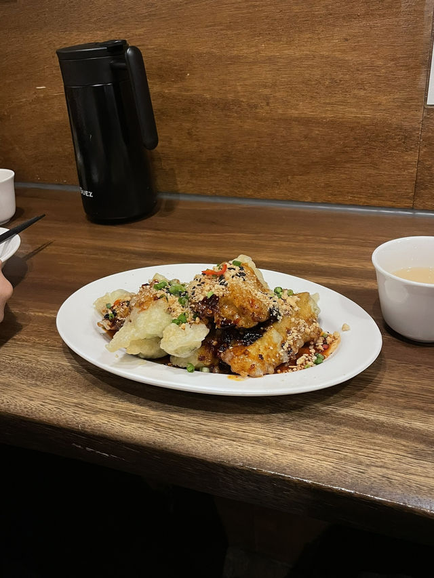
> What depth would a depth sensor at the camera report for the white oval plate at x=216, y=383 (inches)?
25.1 inches
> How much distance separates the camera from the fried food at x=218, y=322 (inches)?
26.6 inches
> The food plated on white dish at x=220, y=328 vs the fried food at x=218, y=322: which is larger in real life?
the food plated on white dish
